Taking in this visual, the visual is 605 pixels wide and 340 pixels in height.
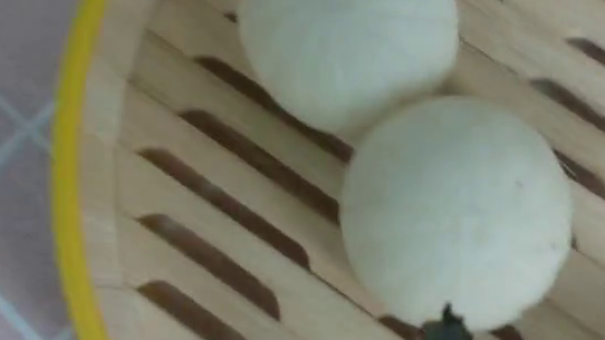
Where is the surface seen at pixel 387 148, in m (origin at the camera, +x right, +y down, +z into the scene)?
(0.019, -0.005, 0.223)

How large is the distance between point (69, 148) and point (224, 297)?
5.2 centimetres

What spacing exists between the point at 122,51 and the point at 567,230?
11.6cm

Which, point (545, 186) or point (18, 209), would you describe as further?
point (18, 209)

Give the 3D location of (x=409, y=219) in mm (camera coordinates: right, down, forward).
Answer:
(23, 11, 216)

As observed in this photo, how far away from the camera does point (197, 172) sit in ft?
0.833

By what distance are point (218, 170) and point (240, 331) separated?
40 mm

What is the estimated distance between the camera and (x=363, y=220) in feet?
0.733

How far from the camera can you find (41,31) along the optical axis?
0.946ft

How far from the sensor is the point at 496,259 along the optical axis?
0.214 m

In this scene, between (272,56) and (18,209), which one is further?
(18,209)

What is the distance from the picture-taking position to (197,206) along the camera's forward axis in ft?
0.830

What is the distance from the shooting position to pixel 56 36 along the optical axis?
28.7 cm

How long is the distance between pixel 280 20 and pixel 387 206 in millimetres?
50

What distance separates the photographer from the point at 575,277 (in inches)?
9.48

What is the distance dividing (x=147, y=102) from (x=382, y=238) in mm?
74

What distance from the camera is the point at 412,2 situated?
22.9cm

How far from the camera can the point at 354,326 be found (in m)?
0.246

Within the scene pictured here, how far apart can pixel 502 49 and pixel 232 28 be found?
0.068 m

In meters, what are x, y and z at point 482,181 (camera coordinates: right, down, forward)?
(0.038, 0.002, 0.214)
